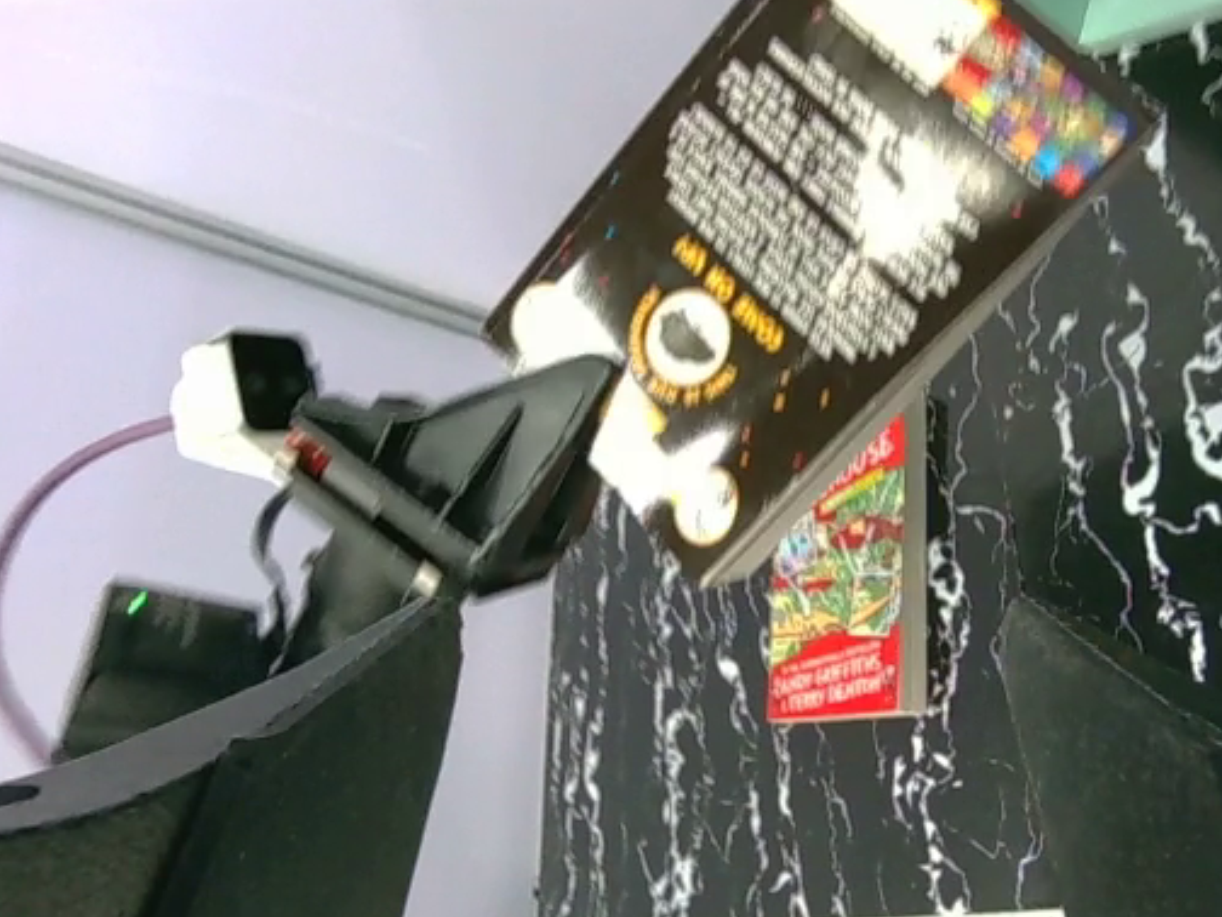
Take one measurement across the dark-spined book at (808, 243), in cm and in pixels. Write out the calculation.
Actual size ≈ 13.2 cm
Opposite edges: (657, 107), (942, 363)
Apparent size = √((942 - 657)² + (363 - 107)²) = 383 px
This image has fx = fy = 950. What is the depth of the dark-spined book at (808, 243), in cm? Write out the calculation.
Depth = focal length × actual size / apparent size = 950 × 13.2 / 383 = 32.7 cm
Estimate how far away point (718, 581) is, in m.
0.32
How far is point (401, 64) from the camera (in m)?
0.82
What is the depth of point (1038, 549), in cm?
49.4
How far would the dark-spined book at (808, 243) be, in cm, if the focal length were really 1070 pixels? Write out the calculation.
Depth = focal length × actual size / apparent size = 1070 × 13.2 / 383 = 36.9 cm
